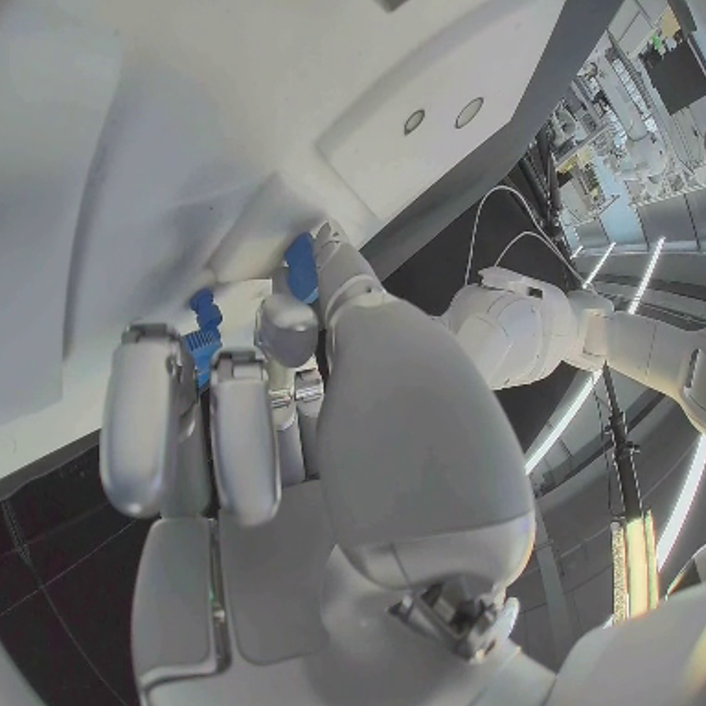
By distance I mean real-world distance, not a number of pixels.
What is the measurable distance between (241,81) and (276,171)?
39mm

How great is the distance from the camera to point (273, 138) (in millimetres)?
68

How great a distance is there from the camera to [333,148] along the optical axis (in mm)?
84

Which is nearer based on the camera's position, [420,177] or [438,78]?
[438,78]

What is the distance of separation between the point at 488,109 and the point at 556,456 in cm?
370.1

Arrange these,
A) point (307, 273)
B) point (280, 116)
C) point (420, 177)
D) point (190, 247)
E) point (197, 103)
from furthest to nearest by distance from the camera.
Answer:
point (420, 177)
point (307, 273)
point (190, 247)
point (280, 116)
point (197, 103)

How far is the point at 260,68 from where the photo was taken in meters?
0.044

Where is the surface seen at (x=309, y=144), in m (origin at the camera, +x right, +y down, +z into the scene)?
(-0.016, -0.064, 0.081)

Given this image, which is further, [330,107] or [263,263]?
[263,263]

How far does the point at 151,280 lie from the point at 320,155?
0.270 feet

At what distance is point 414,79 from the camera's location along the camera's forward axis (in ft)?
0.231

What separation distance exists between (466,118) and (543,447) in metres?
2.648

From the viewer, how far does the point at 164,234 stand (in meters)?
0.067

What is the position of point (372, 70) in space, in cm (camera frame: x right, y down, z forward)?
(0.7, -7.9, 6.4)

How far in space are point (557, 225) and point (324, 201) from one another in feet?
2.343

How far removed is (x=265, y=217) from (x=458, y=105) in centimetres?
11.2

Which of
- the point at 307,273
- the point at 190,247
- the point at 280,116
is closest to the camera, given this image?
the point at 280,116

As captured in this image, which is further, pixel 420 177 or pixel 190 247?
pixel 420 177

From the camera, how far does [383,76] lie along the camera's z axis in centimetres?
6.8

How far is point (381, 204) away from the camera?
16.5 cm

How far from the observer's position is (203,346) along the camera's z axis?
0.146 meters

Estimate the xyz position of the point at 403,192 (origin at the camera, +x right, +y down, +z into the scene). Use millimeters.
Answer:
(41, -102, 177)

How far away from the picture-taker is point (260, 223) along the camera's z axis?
9.5 cm
